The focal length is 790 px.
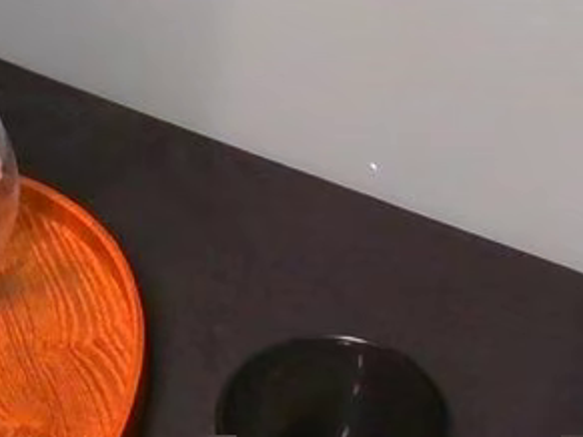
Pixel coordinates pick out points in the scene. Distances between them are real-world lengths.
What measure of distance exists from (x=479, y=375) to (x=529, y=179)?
123 millimetres

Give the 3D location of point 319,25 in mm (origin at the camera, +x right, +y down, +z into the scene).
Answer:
(16, -108, 441)

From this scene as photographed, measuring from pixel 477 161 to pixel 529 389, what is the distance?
0.458 ft

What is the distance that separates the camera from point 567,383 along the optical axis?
32.4 centimetres

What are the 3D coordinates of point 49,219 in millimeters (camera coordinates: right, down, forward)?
(-121, 1, 412)

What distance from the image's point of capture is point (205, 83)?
50.8cm

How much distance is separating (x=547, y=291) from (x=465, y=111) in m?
0.10

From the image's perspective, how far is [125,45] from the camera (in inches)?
21.11

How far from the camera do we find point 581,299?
1.235 feet

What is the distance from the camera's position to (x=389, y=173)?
0.45m

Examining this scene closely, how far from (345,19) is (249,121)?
0.10 meters

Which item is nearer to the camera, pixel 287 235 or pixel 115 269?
pixel 115 269

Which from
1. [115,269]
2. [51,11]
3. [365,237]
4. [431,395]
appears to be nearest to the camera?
[431,395]

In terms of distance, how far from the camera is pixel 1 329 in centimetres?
34.1

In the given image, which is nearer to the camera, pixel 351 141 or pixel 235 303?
pixel 235 303

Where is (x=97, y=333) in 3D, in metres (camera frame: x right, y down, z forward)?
(-0.081, 0.049, 0.341)

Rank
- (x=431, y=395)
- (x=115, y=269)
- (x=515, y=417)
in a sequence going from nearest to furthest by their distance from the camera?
(x=431, y=395) → (x=515, y=417) → (x=115, y=269)

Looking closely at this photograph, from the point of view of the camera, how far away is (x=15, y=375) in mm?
318

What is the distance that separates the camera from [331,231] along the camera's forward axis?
0.42m

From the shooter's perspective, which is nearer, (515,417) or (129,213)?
(515,417)

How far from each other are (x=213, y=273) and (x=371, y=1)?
0.17 meters

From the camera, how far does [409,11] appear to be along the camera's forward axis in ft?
1.33

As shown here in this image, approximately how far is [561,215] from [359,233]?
0.351ft
